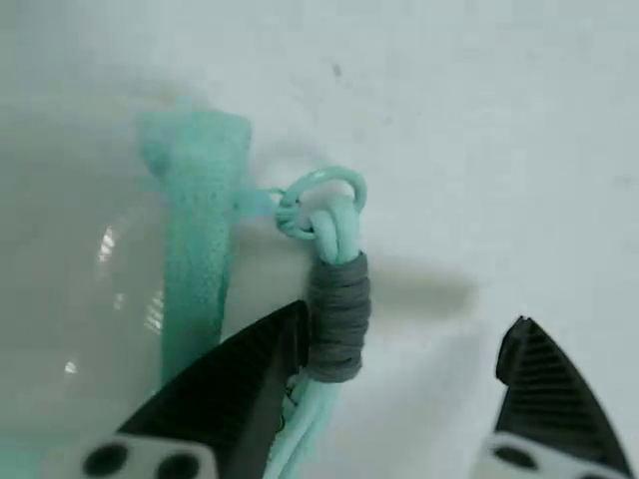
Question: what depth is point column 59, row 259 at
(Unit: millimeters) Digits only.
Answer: 132

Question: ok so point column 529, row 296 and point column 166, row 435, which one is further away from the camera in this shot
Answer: point column 529, row 296

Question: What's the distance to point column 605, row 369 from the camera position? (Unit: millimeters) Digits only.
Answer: 170

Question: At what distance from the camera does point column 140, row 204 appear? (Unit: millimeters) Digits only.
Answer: 130

